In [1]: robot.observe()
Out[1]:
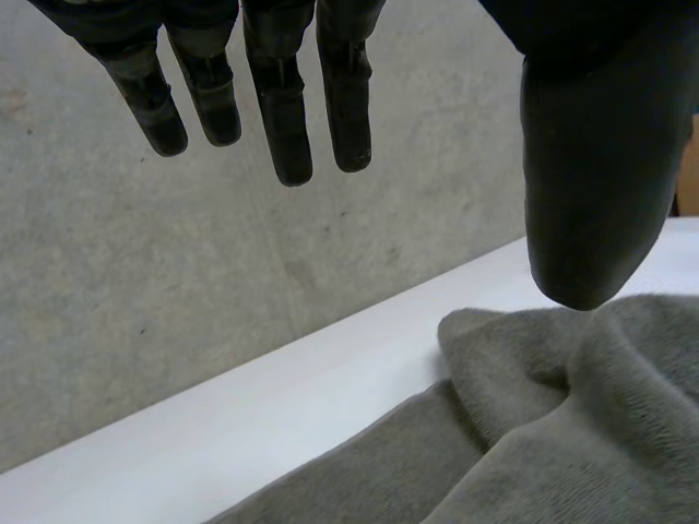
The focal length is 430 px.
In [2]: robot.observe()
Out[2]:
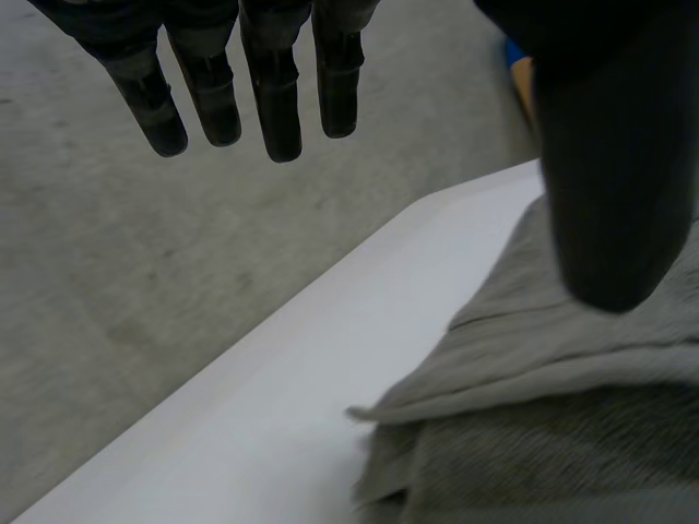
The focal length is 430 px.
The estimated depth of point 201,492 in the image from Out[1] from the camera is thirty-five centimetres.
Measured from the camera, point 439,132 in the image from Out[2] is one hundred two centimetres away.
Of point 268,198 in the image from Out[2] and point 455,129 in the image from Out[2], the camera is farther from point 455,129 in the image from Out[2].
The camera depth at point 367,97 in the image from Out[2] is eighty-nine centimetres.
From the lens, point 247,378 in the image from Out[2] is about fifty-one centimetres away.
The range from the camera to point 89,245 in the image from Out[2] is fifty-six centimetres.
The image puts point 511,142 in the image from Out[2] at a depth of one hundred twenty-two centimetres.
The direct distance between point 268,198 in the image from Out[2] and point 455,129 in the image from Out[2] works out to fifty-seven centimetres.
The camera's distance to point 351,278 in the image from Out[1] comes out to seventy-three centimetres.
